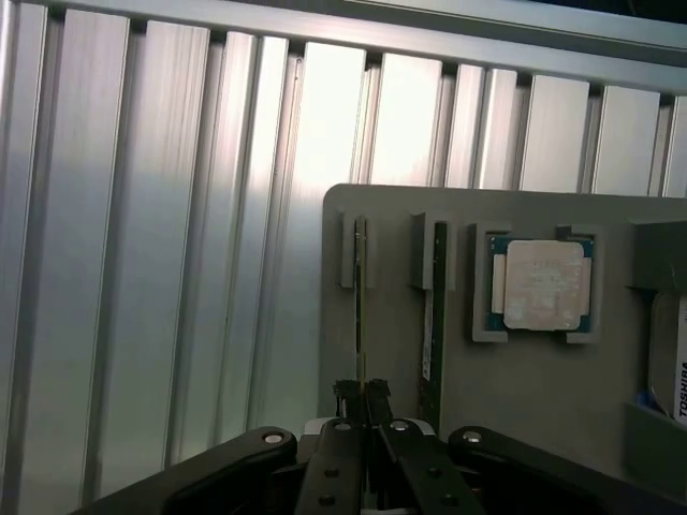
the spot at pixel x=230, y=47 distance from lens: 213 mm.
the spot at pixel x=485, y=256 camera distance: 202 mm.
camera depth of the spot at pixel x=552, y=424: 216 mm.
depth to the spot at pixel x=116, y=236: 211 mm.
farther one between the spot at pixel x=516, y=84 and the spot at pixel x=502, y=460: The spot at pixel x=516, y=84.
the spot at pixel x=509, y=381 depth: 214 mm.
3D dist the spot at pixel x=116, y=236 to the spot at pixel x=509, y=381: 212 mm.
